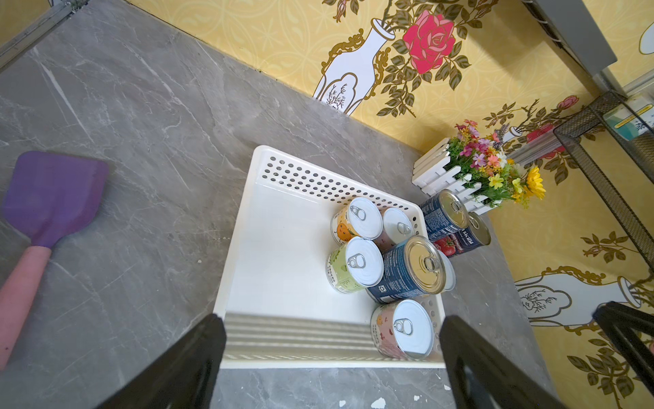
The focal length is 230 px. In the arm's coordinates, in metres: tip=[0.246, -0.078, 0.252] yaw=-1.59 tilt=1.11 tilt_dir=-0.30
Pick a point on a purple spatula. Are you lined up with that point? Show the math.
Purple spatula: at (60, 215)
Where the gripper would land if lowered vertically: (228, 345)
Error right in the image ≈ -0.203 m
Error up in the image ≈ 0.114 m
Image right, in the arm's axes = (cos(yaw), sin(yaw)) = (cos(-1.59), sin(-1.59)) = (-0.019, -1.000)
Image up, in the arm's axes = (-sin(yaw), cos(yaw)) = (1.000, -0.019)
Move = error right × image right + error up × image up = -0.203 × (-0.019, -1.000) + 0.114 × (1.000, -0.019) = (0.118, 0.201) m
Target = tip + move = (0.246, -0.078) + (0.118, 0.201) = (0.364, 0.123) m
Length of the move = √(0.118² + 0.201²) = 0.233 m
Lined up (within 0.02 m)? 0.233 ≥ 0.02, so no
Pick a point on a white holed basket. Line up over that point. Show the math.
White holed basket: at (294, 324)
Where the gripper would land if lowered vertically: (228, 345)
Error right in the image ≈ 0.085 m
Error up in the image ≈ 0.026 m
Image right, in the arm's axes = (cos(yaw), sin(yaw)) = (cos(-1.59), sin(-1.59)) = (-0.019, -1.000)
Image up, in the arm's axes = (-sin(yaw), cos(yaw)) = (1.000, -0.019)
Move = error right × image right + error up × image up = 0.085 × (-0.019, -1.000) + 0.026 × (1.000, -0.019) = (0.024, -0.085) m
Target = tip + move = (0.246, -0.078) + (0.024, -0.085) = (0.270, -0.163) m
Length of the move = √(0.024² + (-0.085)²) = 0.088 m
Lined up before the move (within 0.02 m)? 0.088 ≥ 0.02, so no
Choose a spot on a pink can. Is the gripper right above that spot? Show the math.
Pink can: at (400, 321)
Where the gripper would land if lowered vertically: (228, 345)
Error right in the image ≈ 0.227 m
Error up in the image ≈ 0.029 m
Image right, in the arm's axes = (cos(yaw), sin(yaw)) = (cos(-1.59), sin(-1.59)) = (-0.019, -1.000)
Image up, in the arm's axes = (-sin(yaw), cos(yaw)) = (1.000, -0.019)
Move = error right × image right + error up × image up = 0.227 × (-0.019, -1.000) + 0.029 × (1.000, -0.019) = (0.025, -0.228) m
Target = tip + move = (0.246, -0.078) + (0.025, -0.228) = (0.271, -0.306) m
Length of the move = √(0.025² + (-0.228)²) = 0.229 m
Lined up (within 0.02 m)? 0.229 ≥ 0.02, so no
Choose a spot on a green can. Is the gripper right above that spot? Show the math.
Green can: at (355, 263)
Where the gripper would land if lowered vertically: (228, 345)
Error right in the image ≈ 0.154 m
Error up in the image ≈ 0.103 m
Image right, in the arm's axes = (cos(yaw), sin(yaw)) = (cos(-1.59), sin(-1.59)) = (-0.019, -1.000)
Image up, in the arm's axes = (-sin(yaw), cos(yaw)) = (1.000, -0.019)
Move = error right × image right + error up × image up = 0.154 × (-0.019, -1.000) + 0.103 × (1.000, -0.019) = (0.100, -0.156) m
Target = tip + move = (0.246, -0.078) + (0.100, -0.156) = (0.346, -0.234) m
Length of the move = √(0.100² + (-0.156)²) = 0.185 m
Lined up (within 0.02 m)? 0.185 ≥ 0.02, so no
